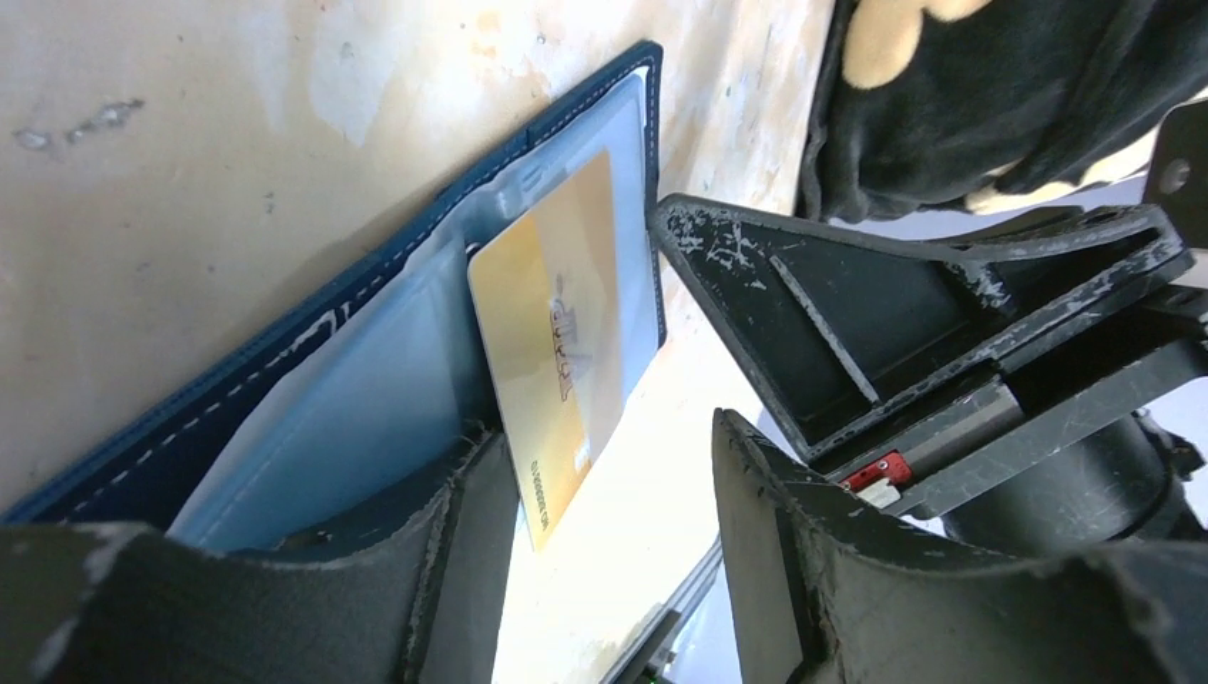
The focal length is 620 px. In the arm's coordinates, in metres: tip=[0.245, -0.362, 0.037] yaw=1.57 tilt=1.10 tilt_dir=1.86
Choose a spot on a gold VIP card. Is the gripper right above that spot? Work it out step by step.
Gold VIP card: at (543, 271)
Spot straight below the gripper: (570, 405)
Gap right in the picture ≈ -0.007 m
Gap up in the picture ≈ 0.041 m
Picture right, in the arm's axes = (cos(yaw), sin(yaw)) = (cos(1.57), sin(1.57)) = (0.001, 1.000)
Picture up, in the arm's axes = (-sin(yaw), cos(yaw)) = (-1.000, 0.001)
Move = gap right × picture right + gap up × picture up = -0.007 × (0.001, 1.000) + 0.041 × (-1.000, 0.001) = (-0.041, -0.007) m
New position = tip + move = (0.245, -0.362) + (-0.041, -0.007) = (0.204, -0.369) m
Length of the move = √((-0.041)² + (-0.007)²) = 0.042 m
Lined up (within 0.02 m)? 0.042 ≥ 0.02, so no
